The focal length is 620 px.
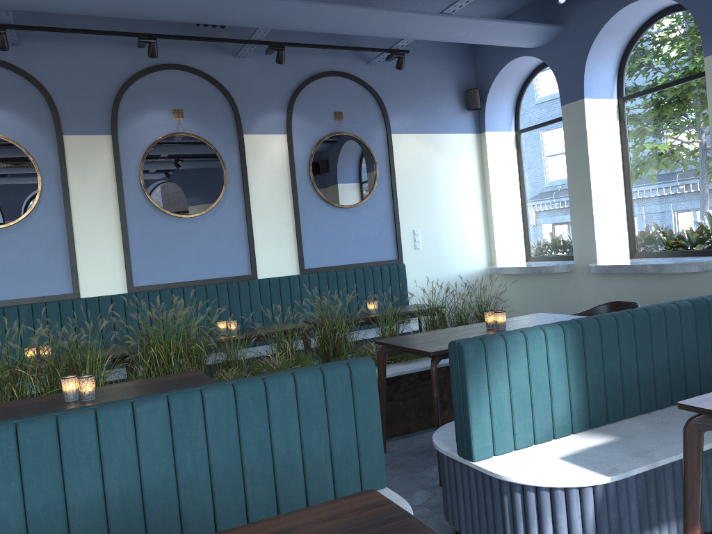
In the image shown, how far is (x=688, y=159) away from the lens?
5841mm

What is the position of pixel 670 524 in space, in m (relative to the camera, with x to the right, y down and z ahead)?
(1.25, 1.02, 2.44)

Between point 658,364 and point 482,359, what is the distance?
106 centimetres

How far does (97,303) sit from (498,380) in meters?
4.40

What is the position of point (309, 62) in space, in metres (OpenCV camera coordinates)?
(-0.52, -2.27, 6.83)

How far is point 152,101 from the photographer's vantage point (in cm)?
610

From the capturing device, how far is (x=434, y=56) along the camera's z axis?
7539 millimetres

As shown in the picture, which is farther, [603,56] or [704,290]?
[603,56]

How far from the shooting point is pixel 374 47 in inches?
283

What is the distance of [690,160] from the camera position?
19.1ft

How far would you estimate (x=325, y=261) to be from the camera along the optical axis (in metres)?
6.87

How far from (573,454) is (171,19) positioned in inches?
176

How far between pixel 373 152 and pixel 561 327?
4.69 m

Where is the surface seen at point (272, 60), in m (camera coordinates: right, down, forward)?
(-0.90, -2.23, 6.65)

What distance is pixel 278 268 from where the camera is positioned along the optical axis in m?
6.64

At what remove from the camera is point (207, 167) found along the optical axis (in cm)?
631

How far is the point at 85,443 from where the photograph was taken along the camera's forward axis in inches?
74.8

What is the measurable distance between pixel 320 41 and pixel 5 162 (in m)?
3.45

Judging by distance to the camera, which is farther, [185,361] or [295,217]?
[295,217]

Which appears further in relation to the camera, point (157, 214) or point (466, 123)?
point (466, 123)

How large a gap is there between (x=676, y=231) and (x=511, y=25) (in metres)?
2.60

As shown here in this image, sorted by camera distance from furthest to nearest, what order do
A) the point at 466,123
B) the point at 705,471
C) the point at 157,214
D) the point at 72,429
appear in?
the point at 466,123 > the point at 157,214 > the point at 705,471 > the point at 72,429

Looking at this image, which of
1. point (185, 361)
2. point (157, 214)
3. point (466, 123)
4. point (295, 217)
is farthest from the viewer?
point (466, 123)
